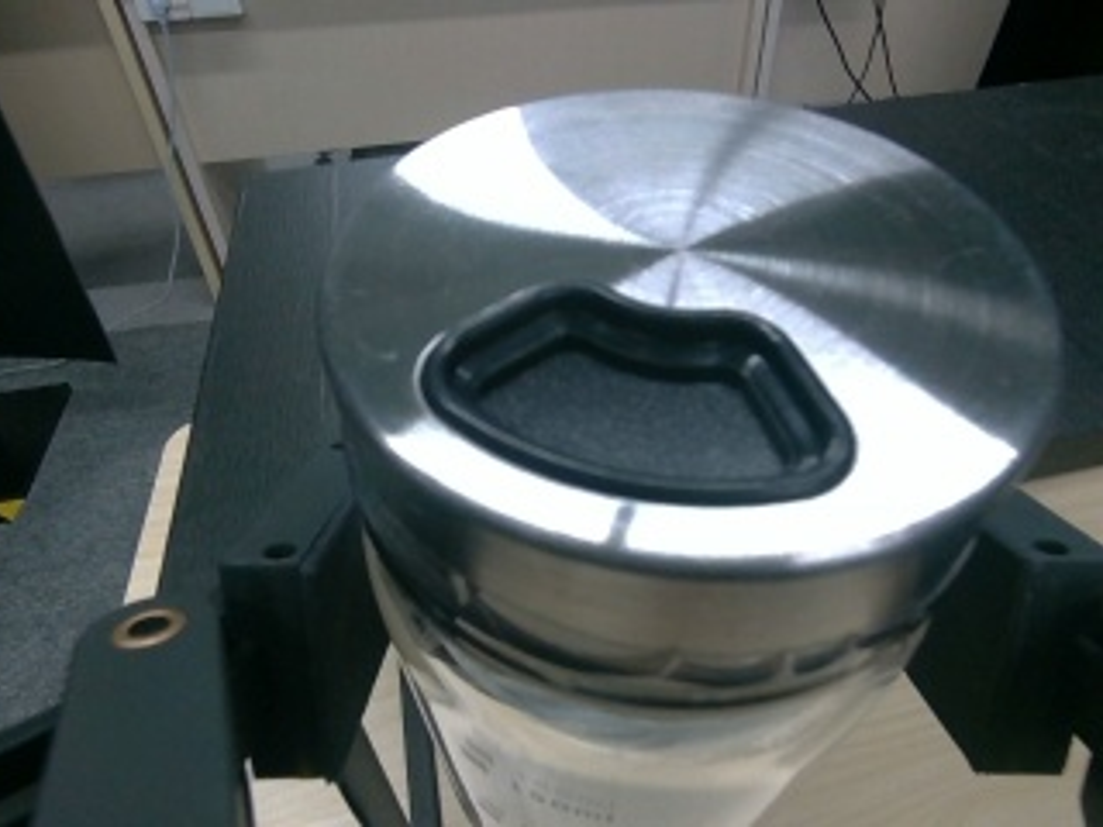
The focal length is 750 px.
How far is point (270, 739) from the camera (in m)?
0.075
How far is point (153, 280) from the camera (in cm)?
168.3
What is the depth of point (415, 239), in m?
0.071
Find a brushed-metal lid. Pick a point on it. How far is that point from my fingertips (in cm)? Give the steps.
Where the fingertips would meet: pixel (632, 463), depth ≈ 11.4 cm
Brushed-metal lid: pixel (691, 325), depth ≈ 6.5 cm
Ahead = object depth - fingertip depth = 6.5 - 11.4 = -4.9 cm
Right of the fingertips ≈ 0.1 cm
Down from the fingertips ≈ -1.5 cm
Distance = sqrt(ahead^2 + right^2 + down^2) = sqrt((-4.9)^2 + 0.1^2 + (-1.5)^2) = 5.1 cm
